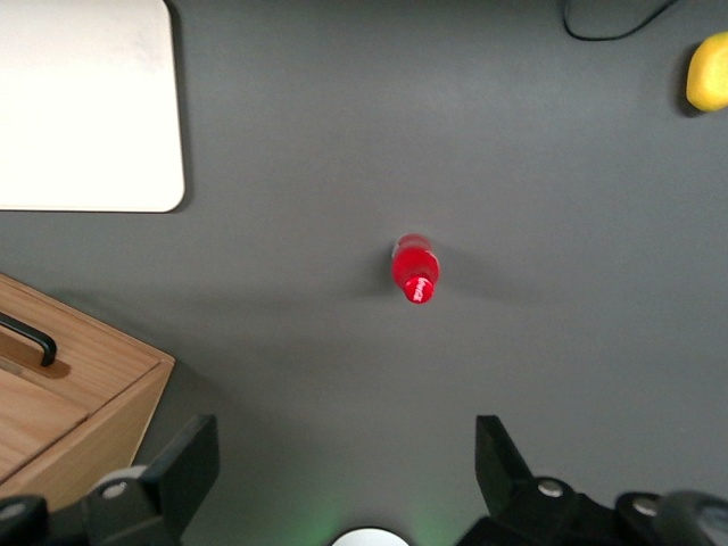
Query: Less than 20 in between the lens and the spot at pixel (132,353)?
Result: No.
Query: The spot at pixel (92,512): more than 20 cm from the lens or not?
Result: No.
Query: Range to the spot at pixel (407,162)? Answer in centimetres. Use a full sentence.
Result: The distance between the lens and the spot at pixel (407,162) is 56.6 cm.
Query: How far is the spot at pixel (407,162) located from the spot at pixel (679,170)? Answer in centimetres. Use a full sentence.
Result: The real-world distance between the spot at pixel (407,162) and the spot at pixel (679,170) is approximately 34.7 cm.
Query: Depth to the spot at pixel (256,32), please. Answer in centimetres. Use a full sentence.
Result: From the viewpoint of this photo, the spot at pixel (256,32) is 53.7 cm away.
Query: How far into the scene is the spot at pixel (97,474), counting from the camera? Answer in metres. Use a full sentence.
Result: Relative to the camera, the spot at pixel (97,474) sits at a depth of 0.535 m.
